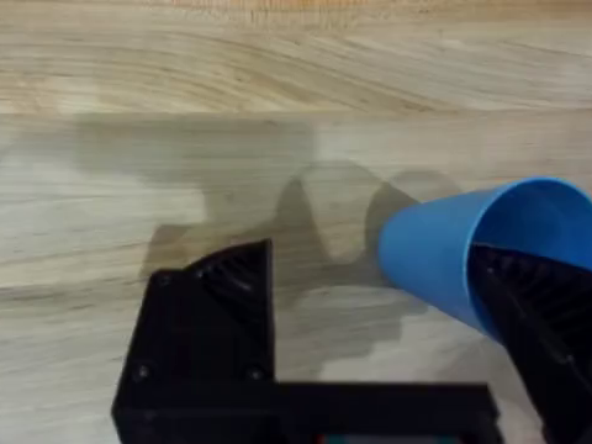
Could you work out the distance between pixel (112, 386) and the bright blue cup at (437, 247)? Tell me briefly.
That's roughly 0.187 meters.
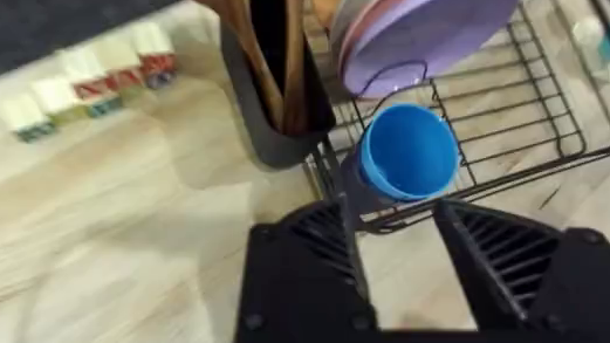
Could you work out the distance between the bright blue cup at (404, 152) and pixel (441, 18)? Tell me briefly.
That's roughly 0.144 meters.
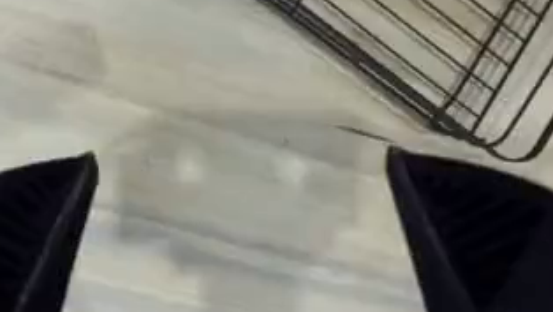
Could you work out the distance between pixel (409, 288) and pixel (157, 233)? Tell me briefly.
That's roughly 0.225 meters.
